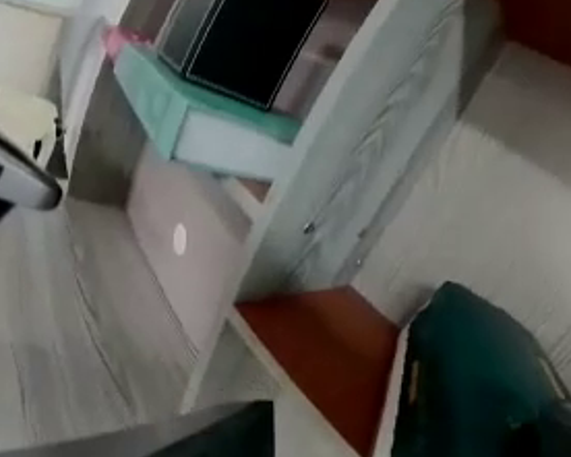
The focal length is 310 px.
Input: What's farther from the viewpoint: pixel (526,234) or pixel (121,236)?
Output: pixel (121,236)
Input: how much behind pixel (261,389) is pixel (131,267)
Use inches. Leave out the unit.
Output: 11.2
Input: what depth is pixel (491,416) at
Use inches. Leave out the unit.
Output: 2.9
Input: Depth of pixel (464,406) from the viewer in inches? Leave out the unit.
Output: 3.2
